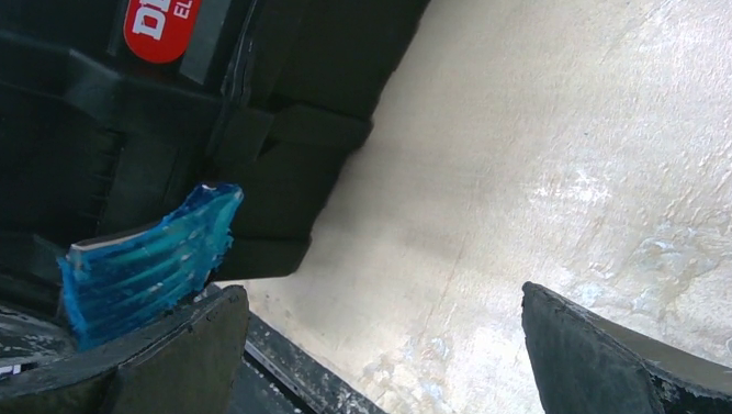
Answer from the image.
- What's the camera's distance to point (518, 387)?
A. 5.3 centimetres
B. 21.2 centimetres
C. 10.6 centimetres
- B
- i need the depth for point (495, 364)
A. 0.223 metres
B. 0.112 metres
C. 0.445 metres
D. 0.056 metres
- A
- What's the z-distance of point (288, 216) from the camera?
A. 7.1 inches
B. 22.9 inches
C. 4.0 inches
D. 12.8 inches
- D
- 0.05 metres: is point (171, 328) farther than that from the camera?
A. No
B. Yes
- B
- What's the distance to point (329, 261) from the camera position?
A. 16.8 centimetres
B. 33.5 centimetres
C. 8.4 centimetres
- B
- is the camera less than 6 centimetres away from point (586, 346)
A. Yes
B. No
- B
